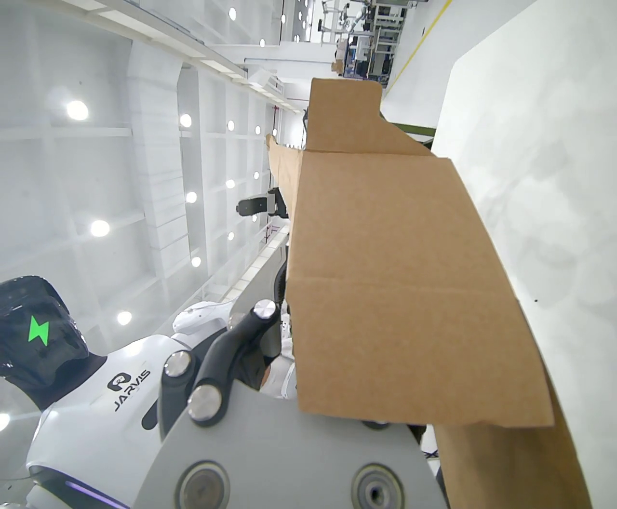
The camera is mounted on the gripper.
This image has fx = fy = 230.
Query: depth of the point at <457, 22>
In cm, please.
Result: 163.0 cm
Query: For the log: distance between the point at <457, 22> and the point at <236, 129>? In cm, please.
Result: 504.7 cm
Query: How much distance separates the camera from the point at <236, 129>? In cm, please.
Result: 563.5 cm
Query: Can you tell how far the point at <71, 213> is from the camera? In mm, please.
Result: 3163 mm
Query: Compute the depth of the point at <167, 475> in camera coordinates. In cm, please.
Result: 4.3 cm
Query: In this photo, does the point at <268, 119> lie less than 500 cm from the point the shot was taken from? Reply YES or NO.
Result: NO
